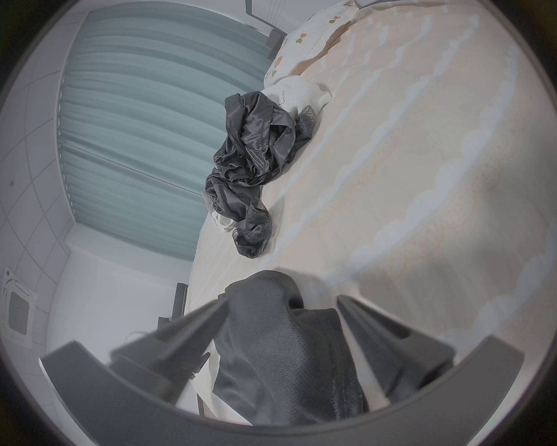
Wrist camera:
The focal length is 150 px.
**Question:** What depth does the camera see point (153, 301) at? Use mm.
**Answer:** 1922 millimetres.

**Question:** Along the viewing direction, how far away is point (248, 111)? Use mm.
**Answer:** 208 millimetres.

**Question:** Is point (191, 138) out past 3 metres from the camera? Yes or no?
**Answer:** No.

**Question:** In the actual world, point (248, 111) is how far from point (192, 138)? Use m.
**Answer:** 1.383 metres.

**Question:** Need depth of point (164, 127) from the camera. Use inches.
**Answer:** 40.4 inches.

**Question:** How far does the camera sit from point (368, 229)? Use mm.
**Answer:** 102 millimetres.

